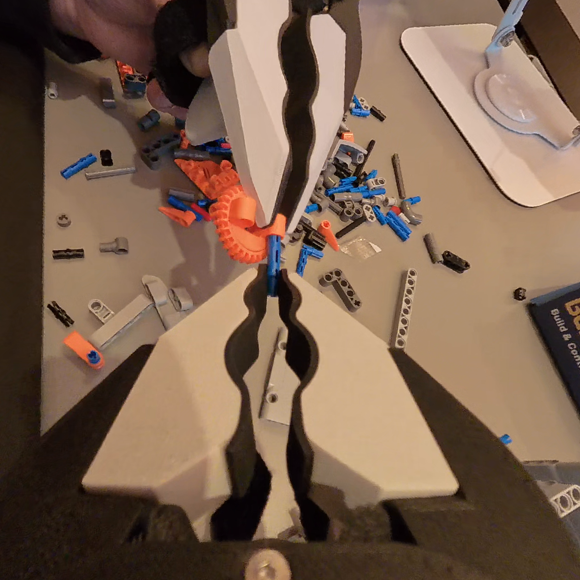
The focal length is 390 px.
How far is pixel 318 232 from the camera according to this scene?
27.8 cm

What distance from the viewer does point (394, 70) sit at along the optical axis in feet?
1.282

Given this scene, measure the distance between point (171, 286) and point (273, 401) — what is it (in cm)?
9.2

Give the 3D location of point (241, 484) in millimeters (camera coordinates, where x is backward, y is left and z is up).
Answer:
(-74, 10, -38)

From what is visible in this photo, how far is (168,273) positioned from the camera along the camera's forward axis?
23.5 centimetres

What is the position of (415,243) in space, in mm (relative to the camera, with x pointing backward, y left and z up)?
(-307, -95, 35)

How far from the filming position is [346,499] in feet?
0.220

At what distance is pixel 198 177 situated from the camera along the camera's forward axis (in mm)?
265

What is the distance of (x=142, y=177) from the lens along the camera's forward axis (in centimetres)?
25.8

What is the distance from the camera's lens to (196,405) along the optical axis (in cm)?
7.6

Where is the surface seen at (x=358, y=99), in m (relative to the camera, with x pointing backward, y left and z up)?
(-0.351, -0.058, 0.166)

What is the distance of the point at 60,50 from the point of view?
0.786 ft

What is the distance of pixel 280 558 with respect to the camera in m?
0.050

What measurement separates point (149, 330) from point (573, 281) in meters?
0.346
